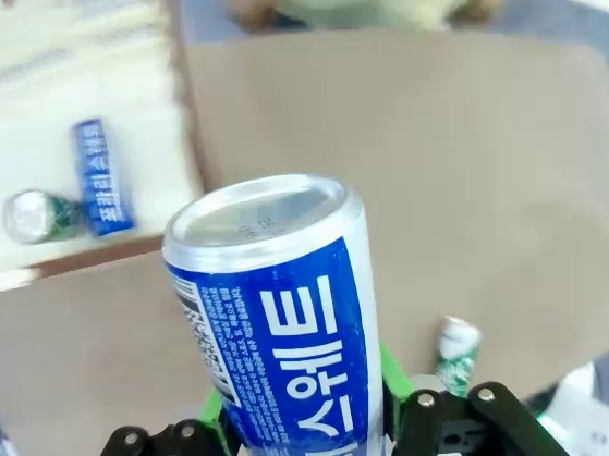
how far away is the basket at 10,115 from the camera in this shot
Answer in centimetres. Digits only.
39.6

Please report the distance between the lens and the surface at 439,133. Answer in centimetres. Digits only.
51.5

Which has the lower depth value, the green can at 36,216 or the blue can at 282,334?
blue can

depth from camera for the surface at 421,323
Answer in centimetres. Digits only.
51.2

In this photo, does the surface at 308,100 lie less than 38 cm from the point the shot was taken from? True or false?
False.

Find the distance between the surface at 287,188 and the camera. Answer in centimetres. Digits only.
10.4

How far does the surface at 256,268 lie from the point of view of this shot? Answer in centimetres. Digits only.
7.8

